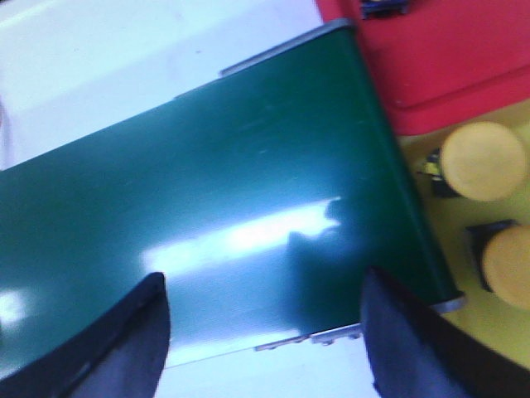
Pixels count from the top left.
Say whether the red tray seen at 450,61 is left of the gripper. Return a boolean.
False

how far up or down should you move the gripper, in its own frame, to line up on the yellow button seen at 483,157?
17 mm up

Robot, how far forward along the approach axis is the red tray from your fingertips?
About 185 mm

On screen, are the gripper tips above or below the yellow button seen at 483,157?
Below

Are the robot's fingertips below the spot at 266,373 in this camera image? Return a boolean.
False

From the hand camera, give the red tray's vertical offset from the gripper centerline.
54 mm up

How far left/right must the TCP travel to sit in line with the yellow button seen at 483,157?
100 mm right

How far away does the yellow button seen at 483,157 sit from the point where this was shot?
About 194 mm

